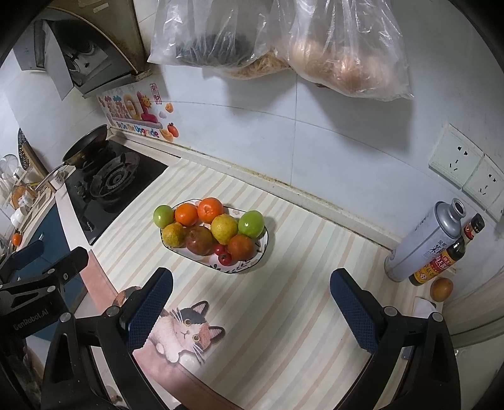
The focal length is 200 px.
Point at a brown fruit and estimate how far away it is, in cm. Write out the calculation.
Location: (240, 247)
Endpoints: (227, 247), (254, 247)
Apparent size = 254 - 227 = 27 px
Physical size ≈ 5.4 cm
Distance = focal length · physical size / apparent size = 200 · 5.4 / 27 = 40.0 cm
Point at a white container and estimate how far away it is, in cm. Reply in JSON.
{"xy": [408, 261], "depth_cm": 28.9}
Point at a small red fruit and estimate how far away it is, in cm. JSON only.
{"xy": [224, 258], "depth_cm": 39.8}
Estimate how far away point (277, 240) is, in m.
0.45
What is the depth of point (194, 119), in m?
0.49
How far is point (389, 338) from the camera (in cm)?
4.9
